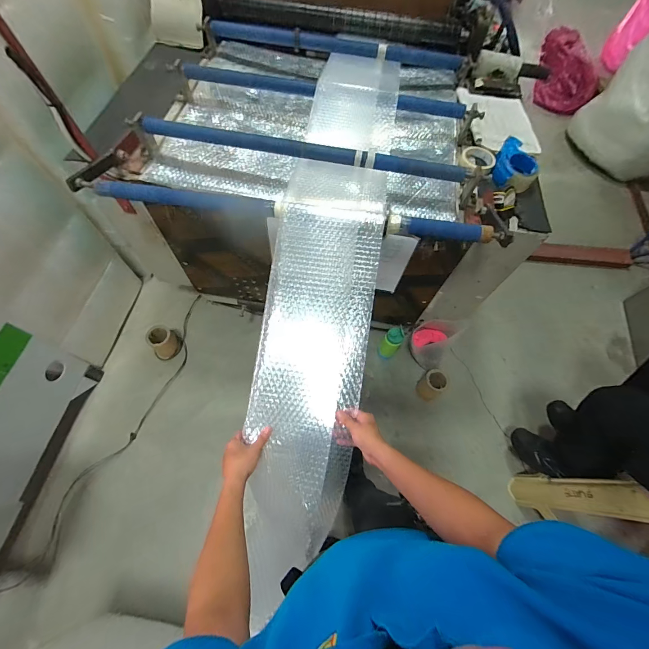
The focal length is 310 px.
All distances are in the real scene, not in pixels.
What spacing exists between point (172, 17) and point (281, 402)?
1365 mm

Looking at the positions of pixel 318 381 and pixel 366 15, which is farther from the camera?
pixel 366 15

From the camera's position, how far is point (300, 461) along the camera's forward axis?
1.946 feet

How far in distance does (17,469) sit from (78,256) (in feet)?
2.433

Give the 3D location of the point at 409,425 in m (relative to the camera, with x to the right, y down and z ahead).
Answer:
(0.356, 0.422, 1.307)

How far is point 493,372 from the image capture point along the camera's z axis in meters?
1.359

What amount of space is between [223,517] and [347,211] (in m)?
0.596

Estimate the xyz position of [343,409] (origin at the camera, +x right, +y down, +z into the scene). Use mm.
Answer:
(37, 169, 620)

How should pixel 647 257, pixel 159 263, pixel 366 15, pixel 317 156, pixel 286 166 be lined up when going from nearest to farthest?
pixel 317 156 → pixel 286 166 → pixel 366 15 → pixel 159 263 → pixel 647 257

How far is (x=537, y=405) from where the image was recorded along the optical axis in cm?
142.0

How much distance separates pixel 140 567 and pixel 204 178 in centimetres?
130.4

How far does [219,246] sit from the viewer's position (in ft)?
3.533

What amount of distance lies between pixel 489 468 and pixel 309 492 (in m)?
1.086

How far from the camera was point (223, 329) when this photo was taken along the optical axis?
4.467 ft

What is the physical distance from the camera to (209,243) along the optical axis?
1.070m

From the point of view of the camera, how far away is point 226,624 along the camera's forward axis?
33.1cm

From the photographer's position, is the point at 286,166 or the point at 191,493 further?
the point at 191,493

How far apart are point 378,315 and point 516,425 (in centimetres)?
73.8

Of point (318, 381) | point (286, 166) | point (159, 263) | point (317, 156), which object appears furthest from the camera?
point (159, 263)

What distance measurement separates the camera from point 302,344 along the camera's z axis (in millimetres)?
643

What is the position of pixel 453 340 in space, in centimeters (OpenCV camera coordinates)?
(55.9, 6.7, 135.0)

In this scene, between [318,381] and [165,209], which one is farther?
[165,209]

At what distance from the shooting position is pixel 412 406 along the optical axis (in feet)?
4.362
